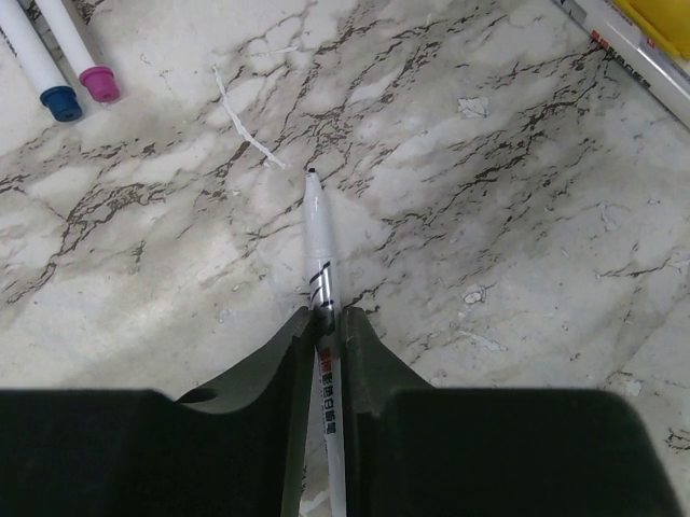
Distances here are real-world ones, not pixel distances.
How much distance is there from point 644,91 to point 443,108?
0.253ft

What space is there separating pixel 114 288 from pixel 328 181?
0.276 feet

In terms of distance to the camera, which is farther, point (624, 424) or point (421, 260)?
point (421, 260)

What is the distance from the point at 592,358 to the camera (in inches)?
6.27

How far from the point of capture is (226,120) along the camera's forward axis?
14.8 centimetres

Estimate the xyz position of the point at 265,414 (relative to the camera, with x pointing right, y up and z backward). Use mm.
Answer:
(-12, -22, -63)

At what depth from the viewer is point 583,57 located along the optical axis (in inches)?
6.09

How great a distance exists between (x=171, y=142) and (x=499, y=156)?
0.385 ft

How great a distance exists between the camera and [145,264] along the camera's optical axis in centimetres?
14.8

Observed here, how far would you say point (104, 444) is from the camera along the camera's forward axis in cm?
3.1

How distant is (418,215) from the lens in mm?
153

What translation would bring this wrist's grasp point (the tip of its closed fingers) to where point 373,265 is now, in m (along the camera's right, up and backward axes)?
(0.016, 0.018, -0.004)

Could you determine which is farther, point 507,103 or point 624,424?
point 507,103

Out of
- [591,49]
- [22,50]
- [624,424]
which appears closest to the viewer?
[624,424]

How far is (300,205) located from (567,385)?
121 millimetres

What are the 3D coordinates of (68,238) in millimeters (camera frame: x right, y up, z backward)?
(-98, 9, -146)

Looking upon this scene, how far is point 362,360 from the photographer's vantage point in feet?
0.309

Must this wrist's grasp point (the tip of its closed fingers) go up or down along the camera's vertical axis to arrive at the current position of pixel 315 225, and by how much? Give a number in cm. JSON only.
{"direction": "up", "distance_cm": 3.2}

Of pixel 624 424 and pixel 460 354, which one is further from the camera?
pixel 460 354

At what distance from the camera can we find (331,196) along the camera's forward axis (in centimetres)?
15.1

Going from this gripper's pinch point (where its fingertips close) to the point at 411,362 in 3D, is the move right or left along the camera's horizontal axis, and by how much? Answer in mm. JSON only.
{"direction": "right", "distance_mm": 30}

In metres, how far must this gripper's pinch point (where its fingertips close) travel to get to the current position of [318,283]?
0.012

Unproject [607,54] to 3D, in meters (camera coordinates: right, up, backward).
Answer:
(0.096, 0.078, -0.155)

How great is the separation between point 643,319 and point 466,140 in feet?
0.316

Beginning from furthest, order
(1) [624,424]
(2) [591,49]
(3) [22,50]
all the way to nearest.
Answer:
(2) [591,49] → (3) [22,50] → (1) [624,424]

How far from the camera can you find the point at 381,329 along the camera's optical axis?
154 mm

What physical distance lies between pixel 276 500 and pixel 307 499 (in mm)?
94
